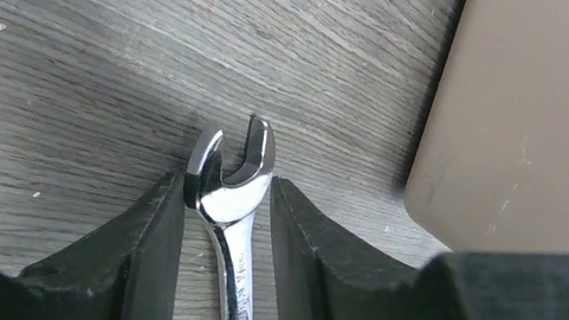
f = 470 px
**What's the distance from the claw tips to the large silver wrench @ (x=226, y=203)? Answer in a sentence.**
Right now, the large silver wrench @ (x=226, y=203) is 1.1 centimetres from the gripper tips.

